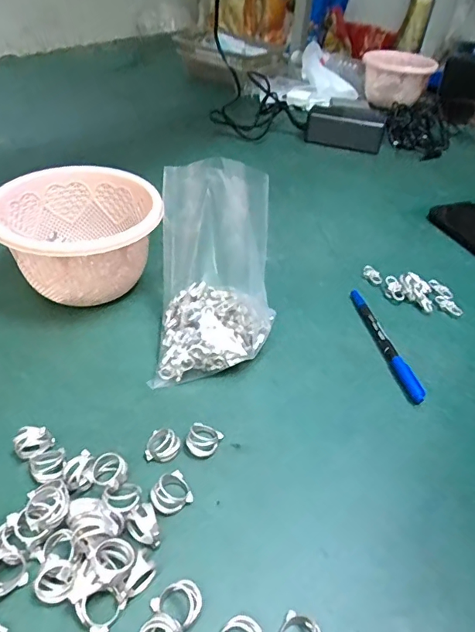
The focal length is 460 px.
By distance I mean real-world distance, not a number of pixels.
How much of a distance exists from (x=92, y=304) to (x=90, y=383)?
84 mm

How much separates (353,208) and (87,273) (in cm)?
38.1

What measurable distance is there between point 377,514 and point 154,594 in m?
0.151

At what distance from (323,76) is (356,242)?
0.531 metres

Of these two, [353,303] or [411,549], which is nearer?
[411,549]

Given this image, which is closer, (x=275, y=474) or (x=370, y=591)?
(x=370, y=591)

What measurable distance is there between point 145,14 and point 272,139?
1.654m

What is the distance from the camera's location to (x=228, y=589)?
0.265 metres

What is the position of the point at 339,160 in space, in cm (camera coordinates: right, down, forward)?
(16.0, -24.5, 73.0)

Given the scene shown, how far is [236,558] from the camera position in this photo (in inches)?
10.98

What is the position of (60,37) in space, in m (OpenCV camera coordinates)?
(-0.714, -1.126, 1.875)

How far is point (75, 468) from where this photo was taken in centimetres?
29.8

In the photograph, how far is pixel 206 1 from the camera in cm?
206.1

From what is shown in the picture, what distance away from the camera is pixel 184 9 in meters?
2.041

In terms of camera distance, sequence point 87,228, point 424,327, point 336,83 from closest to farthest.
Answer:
point 424,327 < point 87,228 < point 336,83

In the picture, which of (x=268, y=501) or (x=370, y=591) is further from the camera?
(x=268, y=501)

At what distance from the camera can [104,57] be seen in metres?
1.035

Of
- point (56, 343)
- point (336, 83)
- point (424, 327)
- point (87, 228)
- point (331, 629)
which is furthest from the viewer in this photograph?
point (336, 83)

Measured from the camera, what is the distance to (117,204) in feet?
1.570

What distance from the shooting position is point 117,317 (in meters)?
0.431

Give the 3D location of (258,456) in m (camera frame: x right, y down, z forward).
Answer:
(0.015, 0.102, 0.336)

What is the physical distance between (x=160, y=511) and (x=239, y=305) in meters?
0.179

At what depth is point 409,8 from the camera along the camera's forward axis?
5.245 ft
